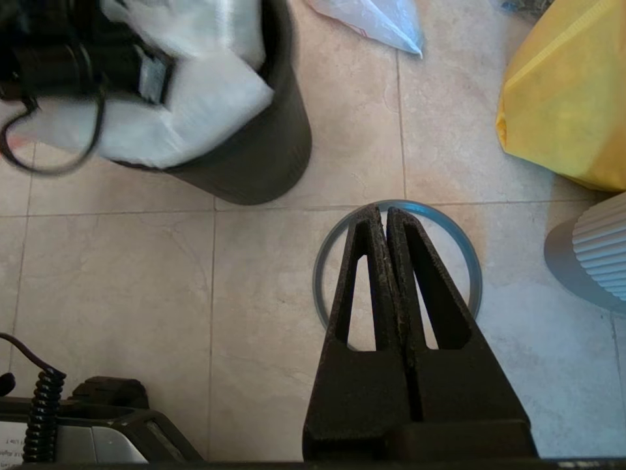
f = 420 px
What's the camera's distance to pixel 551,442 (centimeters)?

That's 57.3 cm.

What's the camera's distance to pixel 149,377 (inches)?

It's roughly 25.5 in from the lens.

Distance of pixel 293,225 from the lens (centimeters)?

The depth is 66.9 cm.

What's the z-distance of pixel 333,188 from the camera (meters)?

Looks like 0.671 m.

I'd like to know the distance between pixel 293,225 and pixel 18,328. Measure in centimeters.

About 45.9 cm apart.

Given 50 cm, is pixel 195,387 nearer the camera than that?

No.

